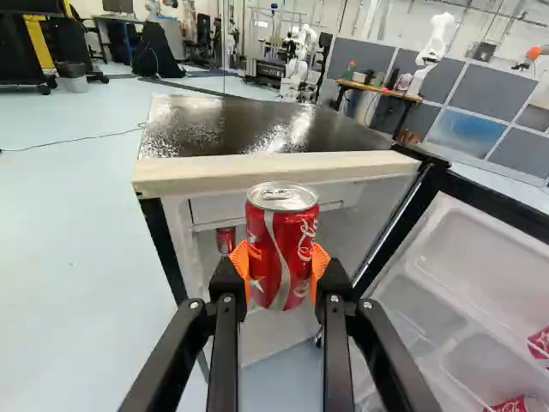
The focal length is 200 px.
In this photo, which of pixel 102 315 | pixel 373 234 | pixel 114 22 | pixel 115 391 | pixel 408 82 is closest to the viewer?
pixel 373 234

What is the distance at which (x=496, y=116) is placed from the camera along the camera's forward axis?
2571 millimetres

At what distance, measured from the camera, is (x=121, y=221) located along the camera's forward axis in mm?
1164

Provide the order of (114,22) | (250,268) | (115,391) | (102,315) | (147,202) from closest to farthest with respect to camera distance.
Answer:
(250,268), (147,202), (115,391), (102,315), (114,22)

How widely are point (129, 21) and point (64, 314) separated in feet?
22.57

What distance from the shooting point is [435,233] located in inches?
13.86

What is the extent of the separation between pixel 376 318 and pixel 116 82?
5479mm

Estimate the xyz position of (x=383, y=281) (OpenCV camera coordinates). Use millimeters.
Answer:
(213, 144, 433)

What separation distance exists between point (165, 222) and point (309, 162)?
200mm

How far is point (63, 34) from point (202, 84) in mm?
2340

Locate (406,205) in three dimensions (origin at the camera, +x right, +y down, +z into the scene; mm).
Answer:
(247, -17, 408)

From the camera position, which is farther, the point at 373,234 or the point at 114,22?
the point at 114,22

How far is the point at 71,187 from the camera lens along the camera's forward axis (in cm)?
133.4

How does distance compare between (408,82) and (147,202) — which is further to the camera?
(408,82)

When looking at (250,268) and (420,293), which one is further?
(420,293)

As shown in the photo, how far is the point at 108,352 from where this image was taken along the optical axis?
2.227 feet

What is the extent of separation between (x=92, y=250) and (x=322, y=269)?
1.27 metres

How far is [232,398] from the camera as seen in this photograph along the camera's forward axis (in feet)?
0.26

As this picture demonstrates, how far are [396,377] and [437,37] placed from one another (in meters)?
3.07

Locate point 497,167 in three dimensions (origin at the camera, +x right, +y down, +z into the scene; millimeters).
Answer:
(3071, -657, 2845)

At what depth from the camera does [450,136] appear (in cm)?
287.3

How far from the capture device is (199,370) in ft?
2.19

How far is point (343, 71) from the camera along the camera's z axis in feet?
9.60
